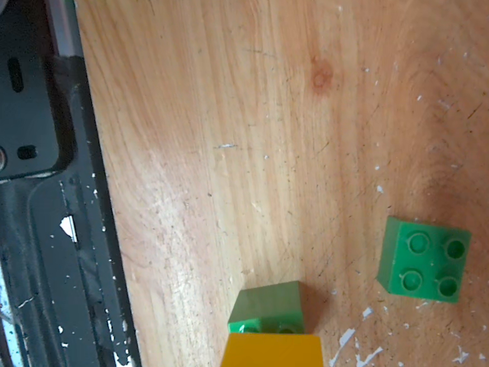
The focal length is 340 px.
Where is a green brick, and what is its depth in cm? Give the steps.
Location: (425, 251)
Opposite edges: (416, 297), (429, 225)
Size in pixels = sqrt((429 - 416)**2 + (297 - 225)**2) = 73 px
Real size ~ 3.0 cm
Distance from the camera = focal length * real size / size in pixels = 340 * 3.0 / 73 = 14.0 cm
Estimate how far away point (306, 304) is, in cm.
17.6
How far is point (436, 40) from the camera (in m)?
0.157
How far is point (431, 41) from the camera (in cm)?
15.7
